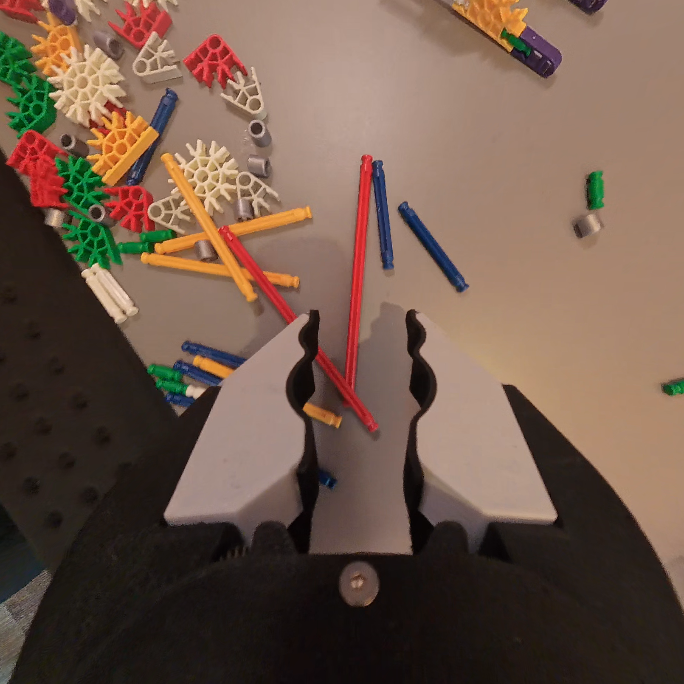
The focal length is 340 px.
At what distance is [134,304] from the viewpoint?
7.80 inches

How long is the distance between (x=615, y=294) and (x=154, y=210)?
0.247 metres

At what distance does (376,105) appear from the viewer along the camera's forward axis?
181 mm

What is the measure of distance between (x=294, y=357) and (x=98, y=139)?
0.579 feet

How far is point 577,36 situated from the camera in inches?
6.56

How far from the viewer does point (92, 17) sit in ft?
0.653

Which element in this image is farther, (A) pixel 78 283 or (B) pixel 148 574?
(A) pixel 78 283

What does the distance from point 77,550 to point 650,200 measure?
0.249 meters

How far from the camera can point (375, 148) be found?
0.182 metres

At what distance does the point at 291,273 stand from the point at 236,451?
12.9 centimetres

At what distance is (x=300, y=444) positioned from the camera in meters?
0.076

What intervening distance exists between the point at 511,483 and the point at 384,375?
0.390ft

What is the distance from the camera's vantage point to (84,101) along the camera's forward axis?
7.38 inches

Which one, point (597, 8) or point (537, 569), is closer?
point (537, 569)

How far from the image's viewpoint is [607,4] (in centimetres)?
16.4

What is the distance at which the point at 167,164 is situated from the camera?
0.184m

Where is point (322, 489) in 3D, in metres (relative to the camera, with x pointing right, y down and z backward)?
(-0.010, 0.082, -0.189)

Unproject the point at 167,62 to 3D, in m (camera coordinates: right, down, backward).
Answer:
(-0.092, -0.149, -0.192)

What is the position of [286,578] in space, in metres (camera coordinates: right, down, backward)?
(-0.008, 0.035, -0.050)

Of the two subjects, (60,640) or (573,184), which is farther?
(573,184)
